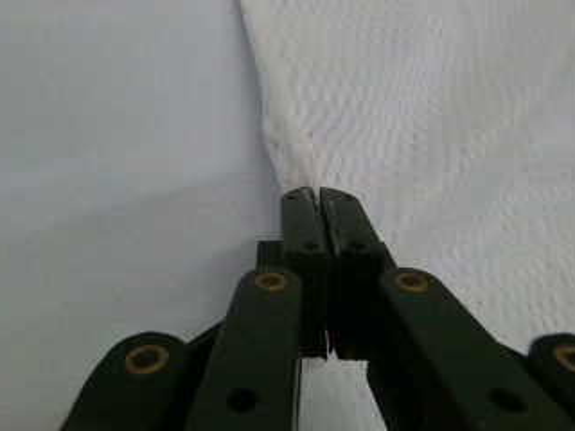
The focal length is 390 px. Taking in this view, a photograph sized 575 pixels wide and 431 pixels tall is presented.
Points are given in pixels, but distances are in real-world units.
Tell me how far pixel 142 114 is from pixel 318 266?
3.59 inches

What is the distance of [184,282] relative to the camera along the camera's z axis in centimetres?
12.7

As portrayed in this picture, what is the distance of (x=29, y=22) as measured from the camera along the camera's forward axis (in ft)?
0.415

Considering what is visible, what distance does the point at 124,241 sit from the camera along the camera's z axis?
12.3 cm

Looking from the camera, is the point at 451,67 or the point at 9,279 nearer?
the point at 9,279

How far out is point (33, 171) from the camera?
0.384ft

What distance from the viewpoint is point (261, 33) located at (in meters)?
0.165

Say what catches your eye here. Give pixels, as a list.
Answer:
- mesh bag (480,133)

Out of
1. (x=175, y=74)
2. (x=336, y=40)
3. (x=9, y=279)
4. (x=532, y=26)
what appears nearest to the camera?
(x=9, y=279)

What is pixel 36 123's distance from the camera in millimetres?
121

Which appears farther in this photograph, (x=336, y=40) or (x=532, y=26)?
(x=532, y=26)

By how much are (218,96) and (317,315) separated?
0.101 meters

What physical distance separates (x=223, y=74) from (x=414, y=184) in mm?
95

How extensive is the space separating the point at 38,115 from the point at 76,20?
1.51 inches

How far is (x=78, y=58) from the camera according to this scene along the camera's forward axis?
0.430ft

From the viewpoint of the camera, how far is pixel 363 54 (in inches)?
7.29

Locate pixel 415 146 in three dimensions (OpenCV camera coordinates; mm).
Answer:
(60, -32, 184)

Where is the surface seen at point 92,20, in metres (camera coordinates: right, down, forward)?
(-0.069, -0.069, 0.135)
